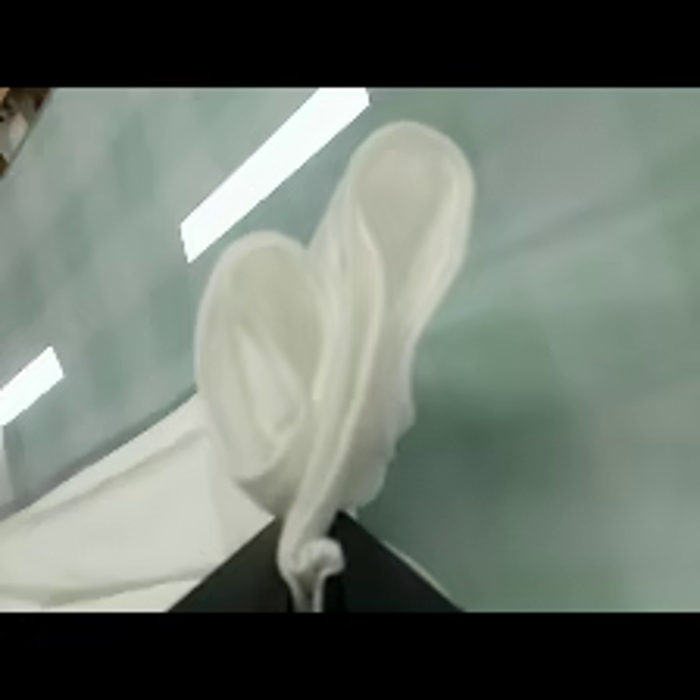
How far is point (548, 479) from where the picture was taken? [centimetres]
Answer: The camera is 19.4 centimetres from point (548, 479).
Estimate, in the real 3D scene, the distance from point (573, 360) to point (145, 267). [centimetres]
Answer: Straight line: 21.8 centimetres.
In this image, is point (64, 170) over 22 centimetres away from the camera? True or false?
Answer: true
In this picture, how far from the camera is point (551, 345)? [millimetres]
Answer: The depth is 189 millimetres.
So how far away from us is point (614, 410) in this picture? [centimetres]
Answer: I'd estimate 17.8 centimetres.
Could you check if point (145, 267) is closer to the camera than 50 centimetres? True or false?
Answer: true
